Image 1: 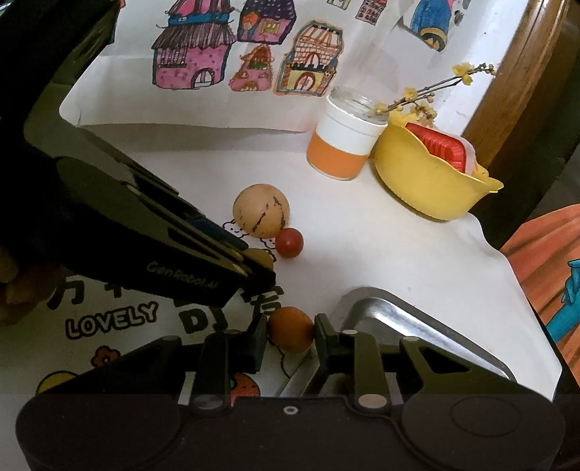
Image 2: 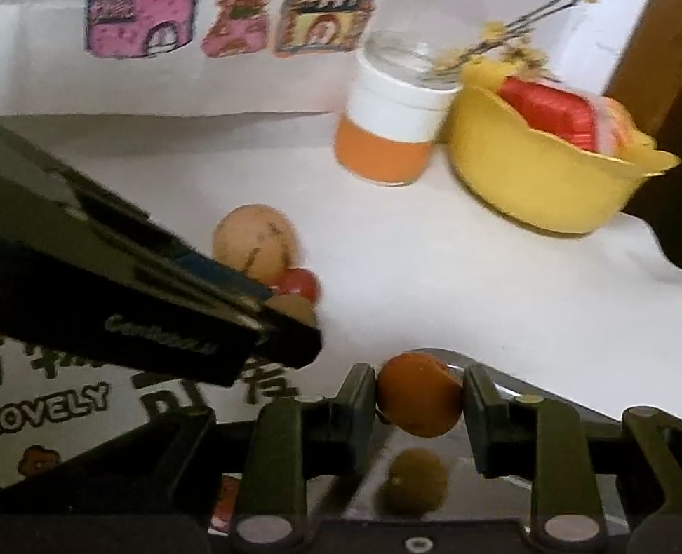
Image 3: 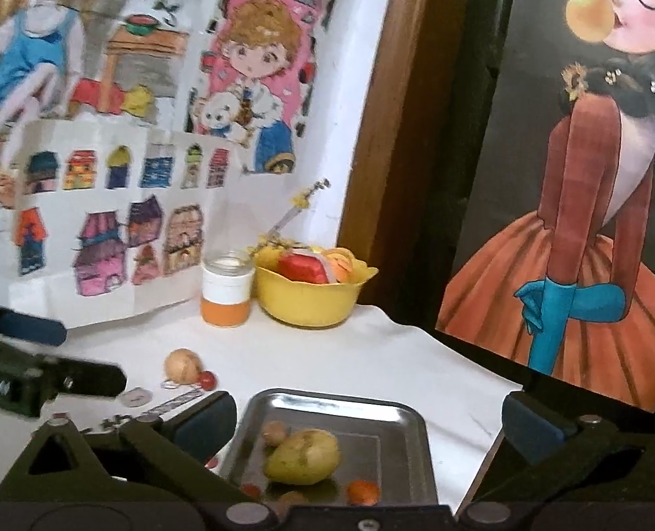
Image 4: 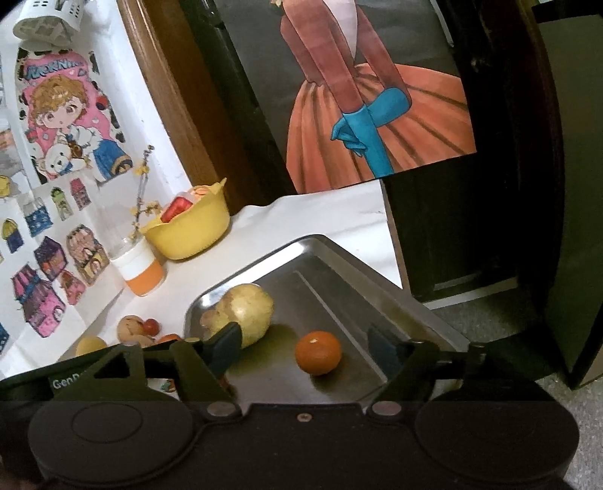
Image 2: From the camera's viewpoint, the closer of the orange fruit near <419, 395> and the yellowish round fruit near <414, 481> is the orange fruit.
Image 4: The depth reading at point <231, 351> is 12.0 cm.
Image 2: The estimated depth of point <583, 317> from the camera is 35.3 cm.
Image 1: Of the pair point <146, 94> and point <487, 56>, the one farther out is point <487, 56>.
